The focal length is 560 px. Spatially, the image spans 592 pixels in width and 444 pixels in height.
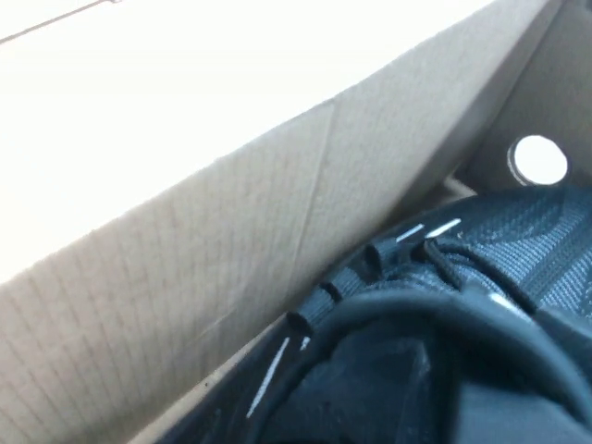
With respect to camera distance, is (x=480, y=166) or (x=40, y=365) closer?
(x=40, y=365)

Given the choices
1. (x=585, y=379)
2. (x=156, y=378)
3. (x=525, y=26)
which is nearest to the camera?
(x=585, y=379)

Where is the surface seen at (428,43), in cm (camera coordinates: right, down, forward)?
(3.6, -5.1, 15.1)

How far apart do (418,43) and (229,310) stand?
0.316 feet

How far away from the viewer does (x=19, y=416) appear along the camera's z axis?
0.126 metres

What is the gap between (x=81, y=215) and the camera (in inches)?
4.11

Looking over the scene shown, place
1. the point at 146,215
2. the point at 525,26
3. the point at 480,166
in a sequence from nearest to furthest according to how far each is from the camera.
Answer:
the point at 146,215 < the point at 525,26 < the point at 480,166

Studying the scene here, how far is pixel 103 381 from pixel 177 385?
4.9cm

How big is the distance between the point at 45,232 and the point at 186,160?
0.099 ft

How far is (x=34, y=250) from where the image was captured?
0.099m

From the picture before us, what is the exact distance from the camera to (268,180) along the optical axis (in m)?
0.136

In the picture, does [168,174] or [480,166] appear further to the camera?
[480,166]

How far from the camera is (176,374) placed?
0.184 meters

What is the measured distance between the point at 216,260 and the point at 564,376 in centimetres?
8.5

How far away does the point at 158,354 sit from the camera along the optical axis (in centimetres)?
16.1

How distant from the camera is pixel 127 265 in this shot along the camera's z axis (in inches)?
4.57

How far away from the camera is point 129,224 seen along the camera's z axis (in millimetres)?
108

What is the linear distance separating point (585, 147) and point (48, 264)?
213 millimetres

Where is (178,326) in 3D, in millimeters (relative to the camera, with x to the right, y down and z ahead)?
(-32, 26, 157)

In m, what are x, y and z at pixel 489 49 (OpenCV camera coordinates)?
(0.065, -0.061, 0.186)

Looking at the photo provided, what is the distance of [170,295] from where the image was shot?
0.458ft

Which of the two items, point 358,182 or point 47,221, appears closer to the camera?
point 47,221

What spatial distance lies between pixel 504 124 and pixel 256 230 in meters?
0.154
